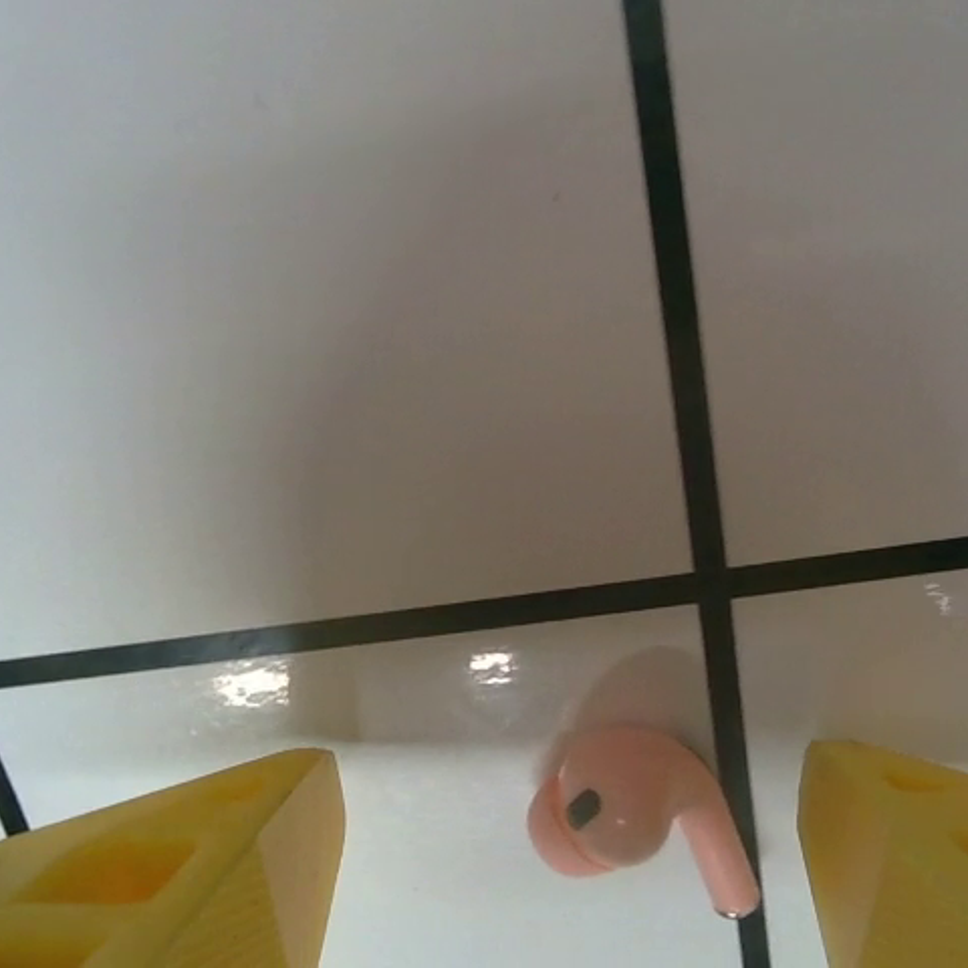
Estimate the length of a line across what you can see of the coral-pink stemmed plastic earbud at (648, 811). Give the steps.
Actual span: about 2.6 cm
Edge pixels: (542, 784), (737, 835)
Span in the image = sqrt((737 - 542)^2 + (835 - 784)^2) = 202 px
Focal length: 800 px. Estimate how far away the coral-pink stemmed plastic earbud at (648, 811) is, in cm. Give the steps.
Distance from the camera = focal length * actual span / span in the image = 800 * 2.6 / 202 = 10.3 cm
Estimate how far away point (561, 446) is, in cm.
9.1
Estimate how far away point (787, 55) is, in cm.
7.8
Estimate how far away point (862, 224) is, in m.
0.082
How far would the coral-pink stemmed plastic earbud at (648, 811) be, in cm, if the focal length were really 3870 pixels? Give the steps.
Distance from the camera = focal length * actual span / span in the image = 3870 * 2.6 / 202 = 49.8 cm
